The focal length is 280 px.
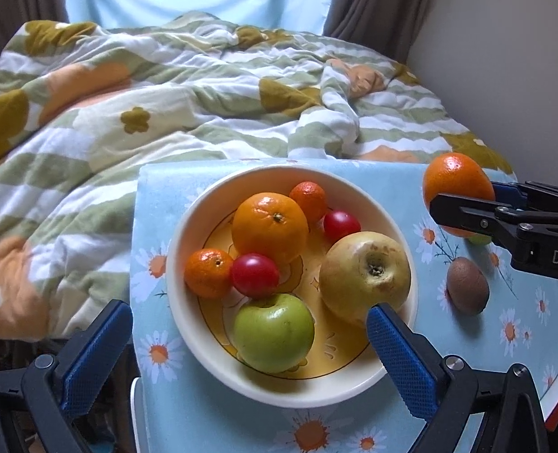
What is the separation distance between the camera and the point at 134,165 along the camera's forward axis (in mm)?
484

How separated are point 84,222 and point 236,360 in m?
0.354

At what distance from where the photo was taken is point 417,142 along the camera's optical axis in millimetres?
672

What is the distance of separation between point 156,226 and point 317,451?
23.6 centimetres

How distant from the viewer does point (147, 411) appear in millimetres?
147

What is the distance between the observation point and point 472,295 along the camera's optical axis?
0.228 meters

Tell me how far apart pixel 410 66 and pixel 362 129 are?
0.881 meters

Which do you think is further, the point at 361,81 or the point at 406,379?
the point at 361,81

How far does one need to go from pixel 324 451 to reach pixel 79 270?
1.330 ft

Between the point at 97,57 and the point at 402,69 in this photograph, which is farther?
the point at 402,69

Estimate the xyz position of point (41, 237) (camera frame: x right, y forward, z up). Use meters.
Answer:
(-0.431, 0.369, -0.021)

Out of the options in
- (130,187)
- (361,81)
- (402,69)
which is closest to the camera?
(130,187)

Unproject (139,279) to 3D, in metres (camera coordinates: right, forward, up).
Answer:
(-0.112, 0.203, -0.044)

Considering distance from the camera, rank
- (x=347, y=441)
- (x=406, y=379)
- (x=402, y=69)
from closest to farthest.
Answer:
(x=406, y=379) → (x=347, y=441) → (x=402, y=69)

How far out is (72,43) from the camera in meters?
0.488

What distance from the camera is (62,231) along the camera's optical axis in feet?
1.218

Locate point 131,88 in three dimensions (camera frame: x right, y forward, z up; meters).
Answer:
(-0.364, 0.568, 0.351)

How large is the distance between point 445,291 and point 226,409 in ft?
0.805

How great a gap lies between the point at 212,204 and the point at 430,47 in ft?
4.610

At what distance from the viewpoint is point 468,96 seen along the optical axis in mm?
886

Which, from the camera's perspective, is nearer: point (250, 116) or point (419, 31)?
point (250, 116)

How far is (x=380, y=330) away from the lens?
101 mm

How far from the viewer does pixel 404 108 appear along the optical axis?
0.821 meters
